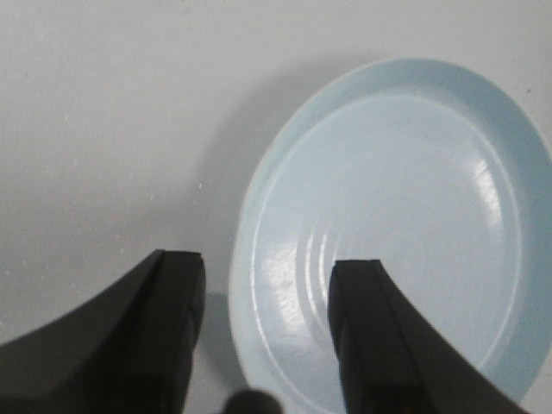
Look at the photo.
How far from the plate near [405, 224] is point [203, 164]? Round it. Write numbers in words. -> ten centimetres
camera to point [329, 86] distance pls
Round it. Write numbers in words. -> eighteen centimetres
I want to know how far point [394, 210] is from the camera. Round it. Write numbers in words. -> twenty-one centimetres
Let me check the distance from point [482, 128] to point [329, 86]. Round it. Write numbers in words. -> ten centimetres
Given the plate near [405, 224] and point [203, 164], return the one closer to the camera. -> point [203, 164]
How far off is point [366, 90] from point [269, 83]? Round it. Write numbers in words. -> five centimetres
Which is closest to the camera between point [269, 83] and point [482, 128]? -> point [269, 83]
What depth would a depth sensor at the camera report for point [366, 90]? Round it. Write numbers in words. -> twenty centimetres
